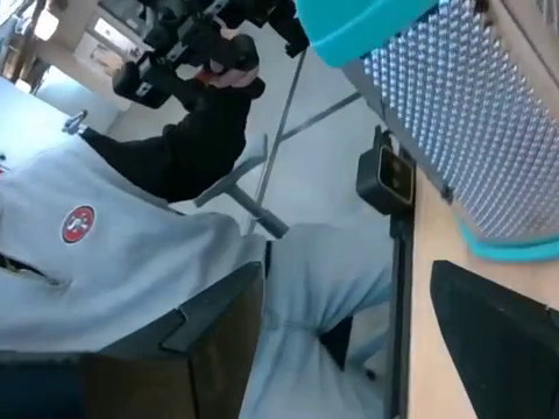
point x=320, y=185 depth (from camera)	173 centimeters.
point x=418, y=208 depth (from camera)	32 centimeters.
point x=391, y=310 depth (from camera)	29 centimeters.
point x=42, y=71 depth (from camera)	324 centimeters.
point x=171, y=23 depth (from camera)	39 centimeters.
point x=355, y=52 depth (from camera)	15 centimeters.
